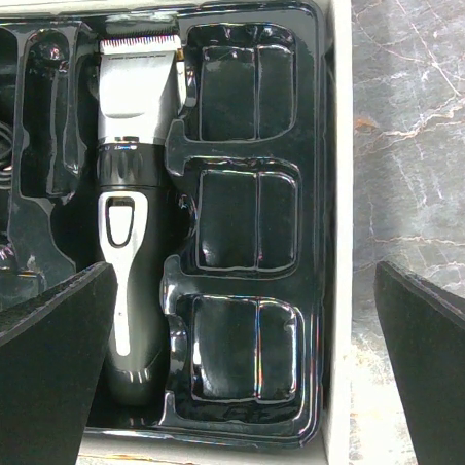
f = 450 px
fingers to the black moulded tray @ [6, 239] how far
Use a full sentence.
The straight-line distance between the gripper tips and the black moulded tray @ [6, 239] is 0.145 metres.
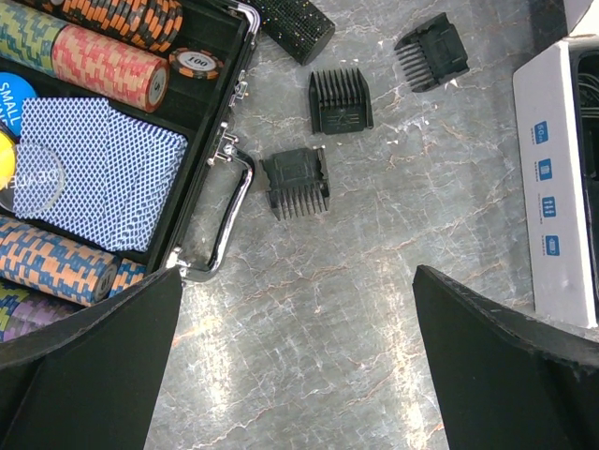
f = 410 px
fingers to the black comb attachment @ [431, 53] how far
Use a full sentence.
The straight-line distance between the gripper tips and the black comb attachment @ [431, 53] is 0.265 metres.
